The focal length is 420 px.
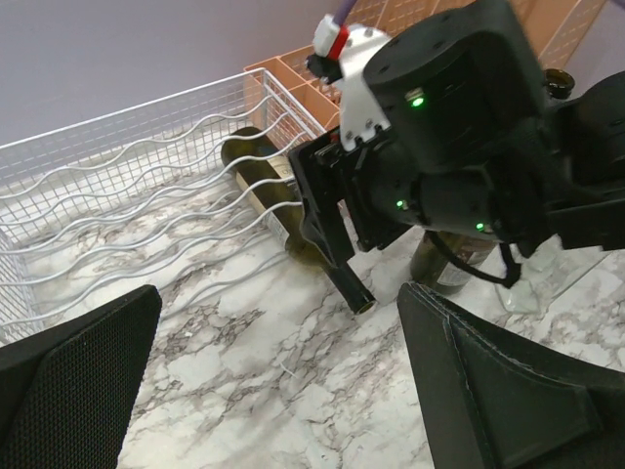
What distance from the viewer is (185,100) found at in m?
0.65

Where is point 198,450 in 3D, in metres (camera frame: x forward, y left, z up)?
(0.410, 0.113, -0.214)

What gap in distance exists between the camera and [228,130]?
694mm

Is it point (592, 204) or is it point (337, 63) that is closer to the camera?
point (592, 204)

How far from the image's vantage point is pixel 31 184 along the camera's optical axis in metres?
0.59

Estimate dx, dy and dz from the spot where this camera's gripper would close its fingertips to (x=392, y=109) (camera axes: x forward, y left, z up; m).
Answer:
(0.055, -0.050, 0.080)

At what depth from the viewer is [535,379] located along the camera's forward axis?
0.229 feet

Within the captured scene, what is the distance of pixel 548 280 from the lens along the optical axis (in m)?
0.57

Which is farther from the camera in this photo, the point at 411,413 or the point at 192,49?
the point at 192,49

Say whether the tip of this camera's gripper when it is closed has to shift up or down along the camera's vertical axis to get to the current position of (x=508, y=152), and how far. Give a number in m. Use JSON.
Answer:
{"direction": "up", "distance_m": 0.060}

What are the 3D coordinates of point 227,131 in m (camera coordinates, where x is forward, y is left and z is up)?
(0.692, 0.141, 0.169)

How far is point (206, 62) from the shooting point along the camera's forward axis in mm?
639

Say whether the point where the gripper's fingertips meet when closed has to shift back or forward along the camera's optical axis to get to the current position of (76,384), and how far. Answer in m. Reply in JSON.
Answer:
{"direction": "back", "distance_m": 0.058}

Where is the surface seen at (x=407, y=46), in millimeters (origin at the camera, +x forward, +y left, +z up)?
(207, -46, 91)

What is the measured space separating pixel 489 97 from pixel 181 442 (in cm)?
40.7

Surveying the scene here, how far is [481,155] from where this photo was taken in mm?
206

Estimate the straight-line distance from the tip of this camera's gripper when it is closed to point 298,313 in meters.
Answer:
0.37

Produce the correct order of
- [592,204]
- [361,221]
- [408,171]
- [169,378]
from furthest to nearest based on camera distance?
[169,378] → [361,221] → [408,171] → [592,204]

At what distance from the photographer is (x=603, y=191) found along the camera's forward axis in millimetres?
189

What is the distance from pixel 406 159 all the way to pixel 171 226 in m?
0.39

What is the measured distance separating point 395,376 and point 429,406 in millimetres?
374

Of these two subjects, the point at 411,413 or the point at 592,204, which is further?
the point at 411,413

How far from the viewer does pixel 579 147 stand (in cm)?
20.6

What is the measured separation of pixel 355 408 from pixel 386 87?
0.36 metres

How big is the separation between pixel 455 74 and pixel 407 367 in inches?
14.70

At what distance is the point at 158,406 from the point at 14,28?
448 mm

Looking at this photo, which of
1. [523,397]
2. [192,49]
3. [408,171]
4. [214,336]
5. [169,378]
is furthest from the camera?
[192,49]
